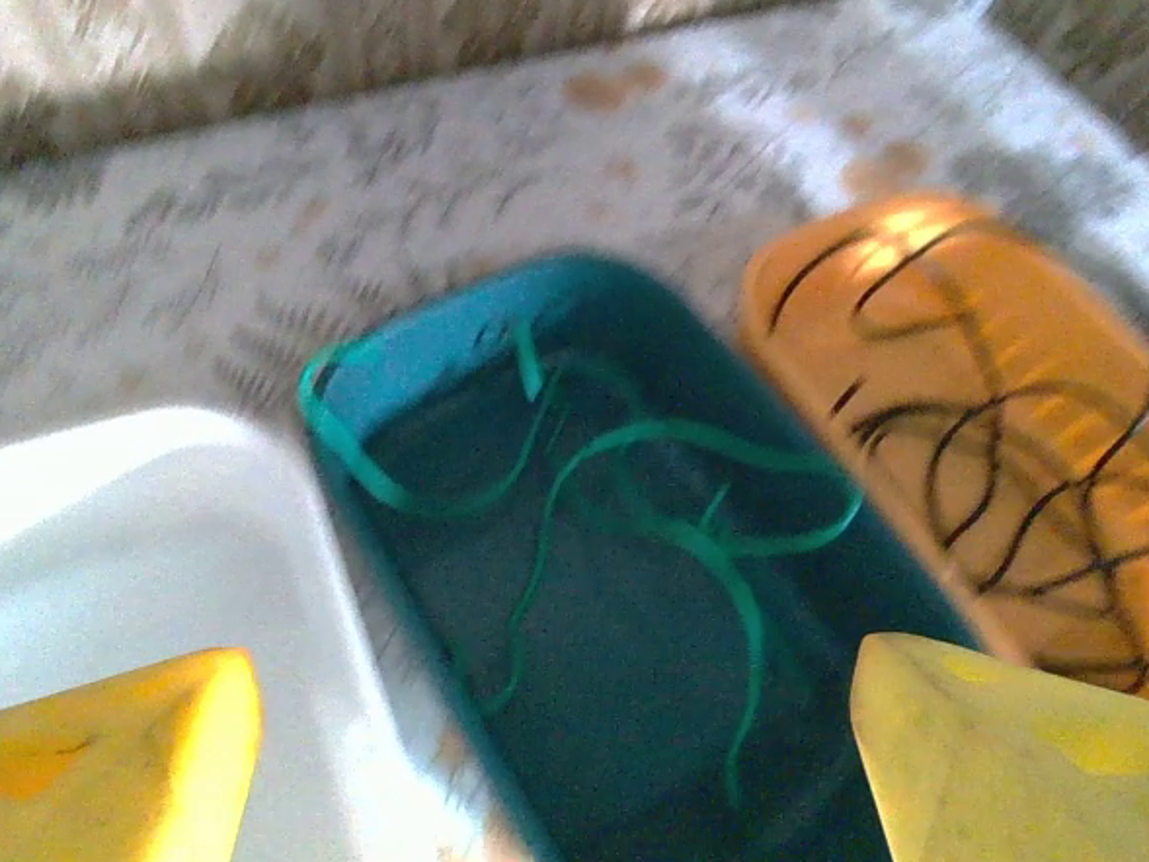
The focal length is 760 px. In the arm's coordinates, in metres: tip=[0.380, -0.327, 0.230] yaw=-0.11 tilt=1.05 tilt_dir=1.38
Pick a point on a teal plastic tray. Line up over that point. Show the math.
Teal plastic tray: at (605, 747)
Spot straight below the gripper: (471, 829)
Gap right in the image: about 0.048 m
Gap up in the image: about 0.026 m
Image right, in the arm's axes = (cos(yaw), sin(yaw)) = (cos(-0.11), sin(-0.11)) = (0.994, -0.110)
Image up, in the arm's axes = (-sin(yaw), cos(yaw)) = (0.110, 0.994)
Move = gap right * image right + gap up * image up = 0.048 * (0.994, -0.110) + 0.026 * (0.110, 0.994) = (0.051, 0.021) m
New position = tip + move = (0.380, -0.327) + (0.051, 0.021) = (0.431, -0.306) m
Length of the move = sqrt(0.051^2 + 0.021^2) = 0.055 m
Lined up before moving (within 0.02 m)? 0.055 >= 0.02, so no
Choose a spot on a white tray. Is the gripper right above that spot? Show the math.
White tray: at (90, 552)
Spot straight below the gripper: (471, 829)
Gap right in the image: about -0.151 m
Gap up in the image: about 0.091 m
Image right, in the arm's axes = (cos(yaw), sin(yaw)) = (cos(-0.11), sin(-0.11)) = (0.994, -0.110)
Image up, in the arm's axes = (-sin(yaw), cos(yaw)) = (0.110, 0.994)
Move = gap right * image right + gap up * image up = -0.151 * (0.994, -0.110) + 0.091 * (0.110, 0.994) = (-0.140, 0.107) m
New position = tip + move = (0.380, -0.327) + (-0.140, 0.107) = (0.240, -0.220) m
Length of the move = sqrt((-0.140)^2 + 0.107^2) = 0.176 m
Lined up (within 0.02 m)? 0.176 >= 0.02, so no
